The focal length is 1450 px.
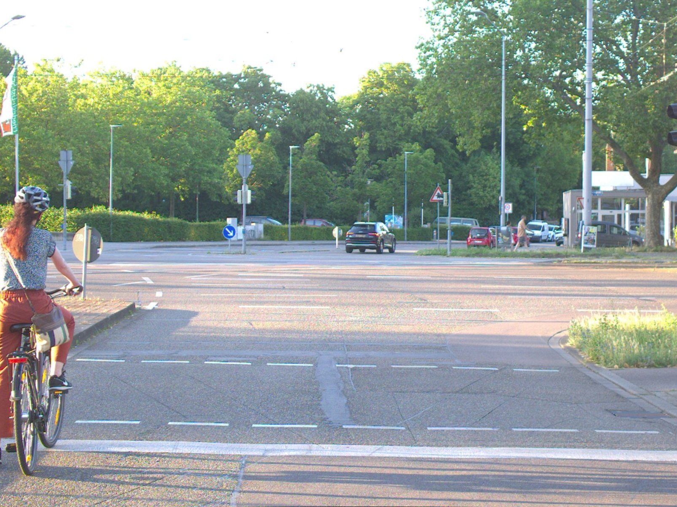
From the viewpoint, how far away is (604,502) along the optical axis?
844 cm

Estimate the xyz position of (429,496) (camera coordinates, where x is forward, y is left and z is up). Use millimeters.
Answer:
(8648, -543, -1441)

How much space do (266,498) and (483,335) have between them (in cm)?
1235

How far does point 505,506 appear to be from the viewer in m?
8.23

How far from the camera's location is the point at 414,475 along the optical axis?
9340mm

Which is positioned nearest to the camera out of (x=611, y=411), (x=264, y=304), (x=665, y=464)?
(x=665, y=464)

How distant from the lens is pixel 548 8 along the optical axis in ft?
210

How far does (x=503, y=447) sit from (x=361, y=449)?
1107 millimetres

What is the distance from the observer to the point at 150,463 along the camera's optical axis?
31.3 ft

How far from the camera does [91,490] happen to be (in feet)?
28.2

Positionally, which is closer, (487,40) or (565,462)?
(565,462)

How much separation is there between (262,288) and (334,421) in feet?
59.1

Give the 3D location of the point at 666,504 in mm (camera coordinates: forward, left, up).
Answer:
(8435, -1909, -1452)

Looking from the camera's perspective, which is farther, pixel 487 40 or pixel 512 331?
pixel 487 40

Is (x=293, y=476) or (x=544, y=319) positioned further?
(x=544, y=319)

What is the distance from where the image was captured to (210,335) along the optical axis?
19.3m

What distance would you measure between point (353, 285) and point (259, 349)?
13.6m

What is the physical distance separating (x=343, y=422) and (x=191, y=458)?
2343 millimetres

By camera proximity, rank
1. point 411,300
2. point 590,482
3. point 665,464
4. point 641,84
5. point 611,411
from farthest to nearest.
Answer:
point 641,84, point 411,300, point 611,411, point 665,464, point 590,482

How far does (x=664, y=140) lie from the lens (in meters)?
70.5

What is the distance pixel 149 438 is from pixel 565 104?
65.6 meters

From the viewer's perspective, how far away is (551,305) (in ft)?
86.8

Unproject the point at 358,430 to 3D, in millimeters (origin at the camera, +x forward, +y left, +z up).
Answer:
(11381, -157, -1382)
